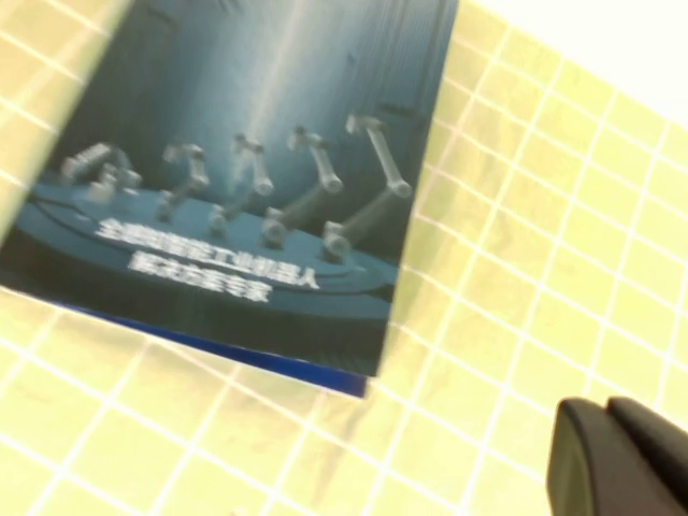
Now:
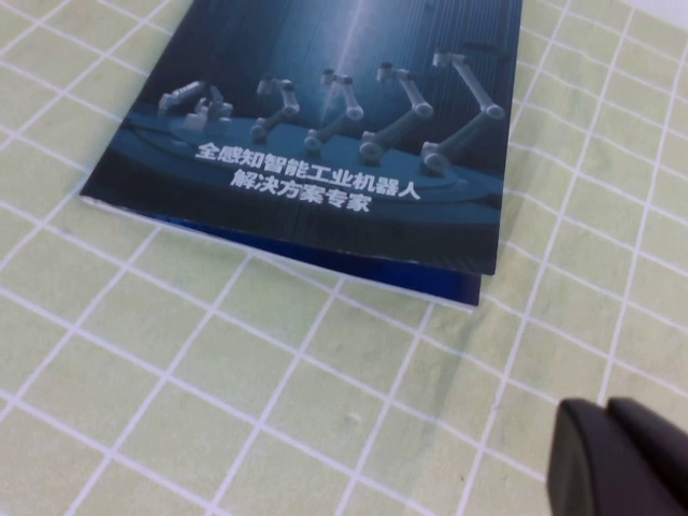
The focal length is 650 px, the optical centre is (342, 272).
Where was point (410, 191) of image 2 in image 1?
[309, 280]
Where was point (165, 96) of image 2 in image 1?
[68, 160]
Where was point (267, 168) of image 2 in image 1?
[168, 250]
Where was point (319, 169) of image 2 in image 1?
[221, 252]
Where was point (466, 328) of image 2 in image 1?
[353, 417]
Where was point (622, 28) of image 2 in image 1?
[549, 81]
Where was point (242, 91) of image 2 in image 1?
[150, 158]
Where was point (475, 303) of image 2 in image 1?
[361, 396]
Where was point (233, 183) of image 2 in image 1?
[133, 266]
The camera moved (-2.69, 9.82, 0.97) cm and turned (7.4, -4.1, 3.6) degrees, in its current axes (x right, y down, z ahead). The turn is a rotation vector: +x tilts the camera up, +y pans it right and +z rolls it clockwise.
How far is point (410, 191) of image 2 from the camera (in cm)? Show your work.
Match in image 1: (309, 280)
Lens distortion: small
With the camera's turn undone = (309, 280) rotated by (-7.4, 4.1, -3.6) degrees = (359, 365)
Disparity in y = 365 − 191 = 174 px
Pixels from centre = 365 − 272 = 93 px
Depth = (focal length × move down − pixels from centre × move ahead) / disparity = (650 × 9.82 − 93 × 0.97) / 174 = (6383 − 90.21) / 174 = 6292.79 / 174 = 36.2 cm
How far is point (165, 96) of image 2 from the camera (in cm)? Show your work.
Match in image 1: (68, 160)
Lens distortion: small
With the camera's turn undone = (68, 160) rotated by (-7.4, 4.1, -3.6) degrees = (121, 262)
Disparity in y = 262 − 96 = 166 px
Pixels from centre = 262 − 272 = -10 px
Depth = (focal length × move down − pixels from centre × move ahead) / disparity = (650 × 9.82 − (-10) × 0.97) / 166 = (6383 − (-9.7)) / 166 = 6392.7 / 166 = 38.5 cm
